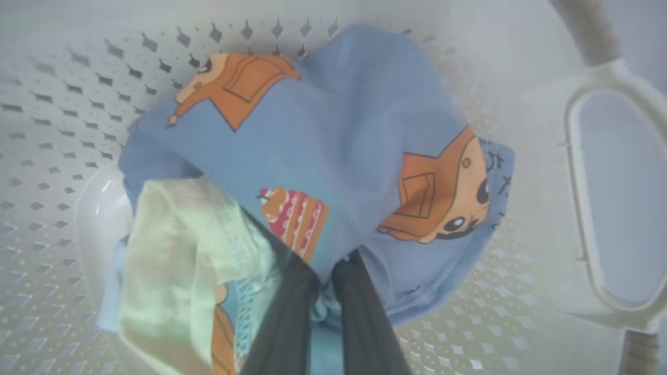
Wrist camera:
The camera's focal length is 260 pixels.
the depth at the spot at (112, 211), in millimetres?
~151 mm.
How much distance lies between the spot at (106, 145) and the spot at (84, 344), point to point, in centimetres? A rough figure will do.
~11 cm.
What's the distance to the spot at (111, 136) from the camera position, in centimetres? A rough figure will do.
~12 cm.
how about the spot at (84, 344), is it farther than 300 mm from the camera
No.
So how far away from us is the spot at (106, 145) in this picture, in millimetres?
~127 mm.
